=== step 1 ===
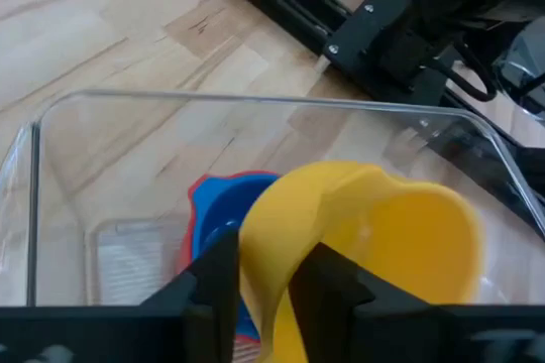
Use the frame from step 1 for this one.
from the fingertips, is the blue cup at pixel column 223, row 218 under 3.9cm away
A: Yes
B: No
B
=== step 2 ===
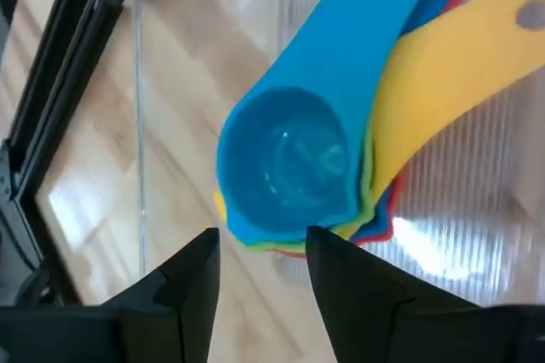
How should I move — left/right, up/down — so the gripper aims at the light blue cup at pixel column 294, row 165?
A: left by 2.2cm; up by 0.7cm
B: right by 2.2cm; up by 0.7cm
B
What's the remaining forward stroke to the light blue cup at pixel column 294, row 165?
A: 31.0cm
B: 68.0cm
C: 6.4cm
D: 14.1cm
C
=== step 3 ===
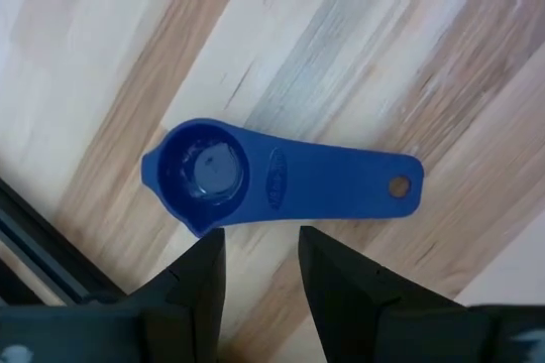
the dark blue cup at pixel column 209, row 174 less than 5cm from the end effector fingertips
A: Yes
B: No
B
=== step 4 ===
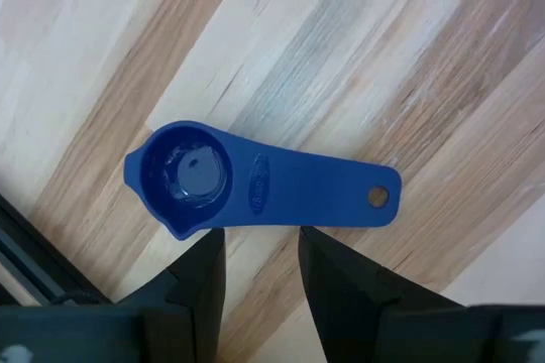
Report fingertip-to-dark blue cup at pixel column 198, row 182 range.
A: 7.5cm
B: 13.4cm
A
